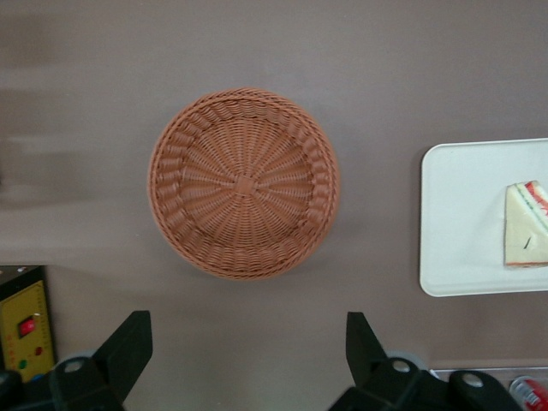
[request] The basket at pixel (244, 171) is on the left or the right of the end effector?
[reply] left
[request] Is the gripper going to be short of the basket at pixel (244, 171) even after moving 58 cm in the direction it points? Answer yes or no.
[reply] no
